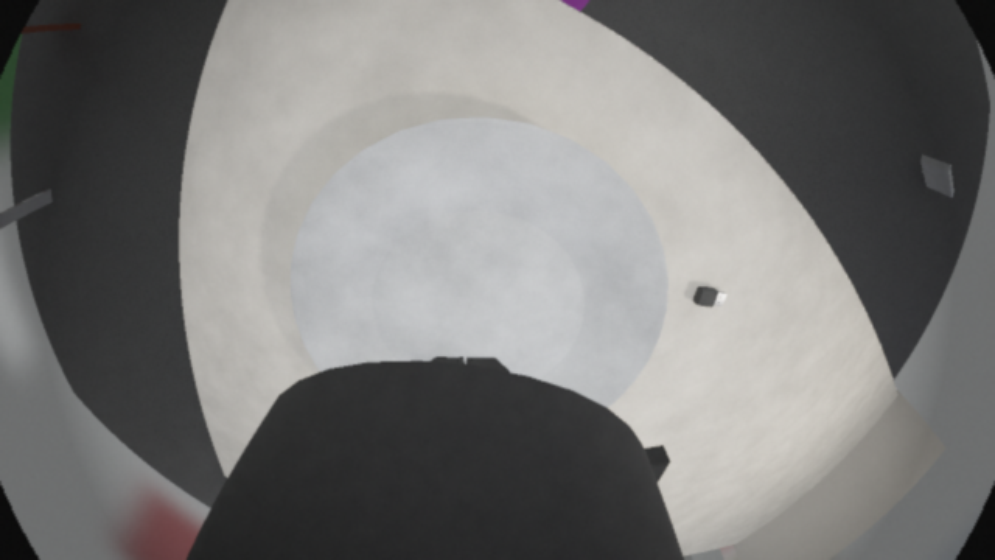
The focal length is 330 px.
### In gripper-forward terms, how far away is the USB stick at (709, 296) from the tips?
roughly 112 millimeters

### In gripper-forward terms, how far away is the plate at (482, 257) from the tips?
roughly 115 millimeters

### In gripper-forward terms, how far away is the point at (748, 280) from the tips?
roughly 123 millimeters

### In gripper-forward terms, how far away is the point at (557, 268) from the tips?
roughly 116 millimeters

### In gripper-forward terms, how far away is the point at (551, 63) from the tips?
roughly 116 millimeters

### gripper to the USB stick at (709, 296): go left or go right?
right

